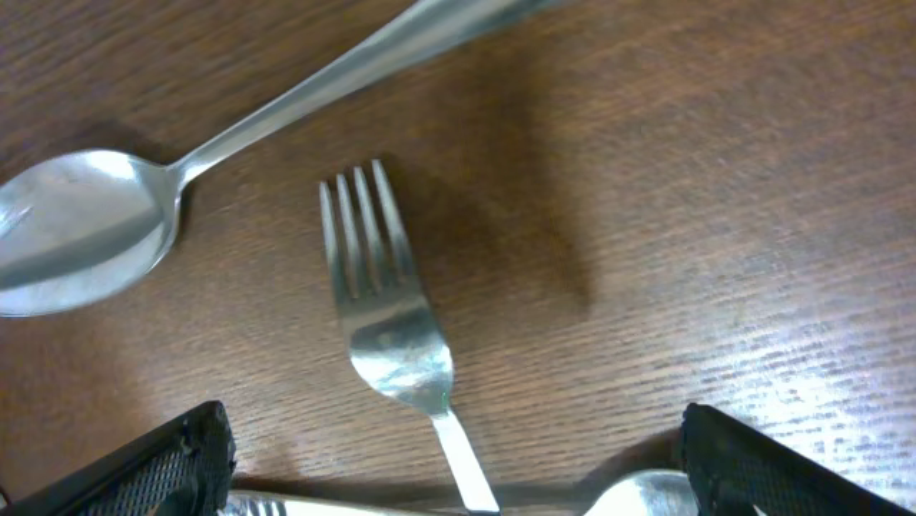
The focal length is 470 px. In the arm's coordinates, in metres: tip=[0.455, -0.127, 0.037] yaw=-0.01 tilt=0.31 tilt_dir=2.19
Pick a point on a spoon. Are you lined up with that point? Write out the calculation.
Spoon: pixel (90, 202)
Spot straight below the gripper: (480, 353)
Gap right in the picture ≈ -0.108 m
Gap up in the picture ≈ 0.043 m
Picture right, in the arm's axes = (cos(yaw), sin(yaw)) = (cos(-0.01), sin(-0.01)) = (1.000, -0.010)
Picture up, in the arm's axes = (-sin(yaw), cos(yaw)) = (0.010, 1.000)
Move = gap right × picture right + gap up × picture up = -0.108 × (1.000, -0.010) + 0.043 × (0.010, 1.000) = (-0.108, 0.044) m
New position = tip + move = (0.455, -0.127) + (-0.108, 0.044) = (0.347, -0.083) m
Length of the move = √((-0.108)² + 0.044²) = 0.117 m
Lined up (within 0.02 m)? 0.117 ≥ 0.02, so no
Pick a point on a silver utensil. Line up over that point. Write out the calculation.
Silver utensil: pixel (398, 349)
Spot straight below the gripper: (480, 353)
Gap right in the picture ≈ -0.018 m
Gap up in the picture ≈ 0.007 m
Picture right, in the arm's axes = (cos(yaw), sin(yaw)) = (cos(-0.01), sin(-0.01)) = (1.000, -0.010)
Picture up, in the arm's axes = (-sin(yaw), cos(yaw)) = (0.010, 1.000)
Move = gap right × picture right + gap up × picture up = -0.018 × (1.000, -0.010) + 0.007 × (0.010, 1.000) = (-0.018, 0.007) m
New position = tip + move = (0.455, -0.127) + (-0.018, 0.007) = (0.437, -0.120) m
Length of the move = √((-0.018)² + 0.007²) = 0.019 m
Already lined up (within 0.02 m)? 0.019 < 0.02, so yes
